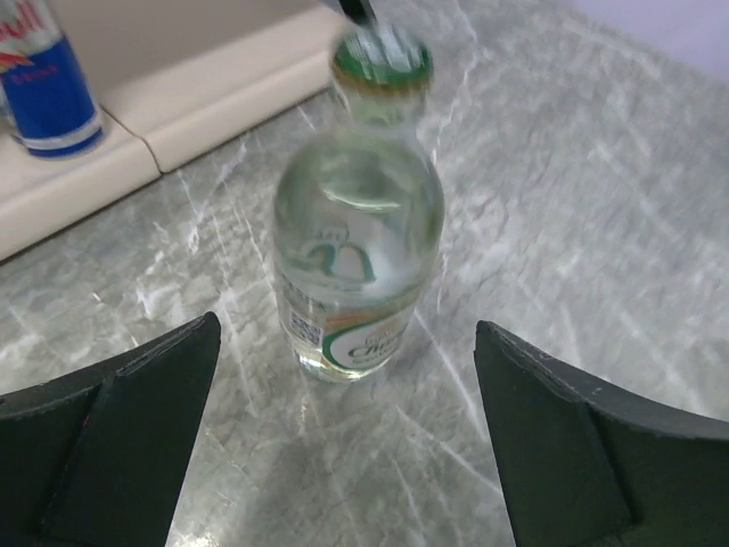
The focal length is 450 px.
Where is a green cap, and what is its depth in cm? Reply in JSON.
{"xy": [378, 57], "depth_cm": 11.2}
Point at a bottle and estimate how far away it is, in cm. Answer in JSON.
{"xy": [358, 202], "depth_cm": 13.7}
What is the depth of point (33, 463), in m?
0.07
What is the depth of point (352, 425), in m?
0.23
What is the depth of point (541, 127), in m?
0.39
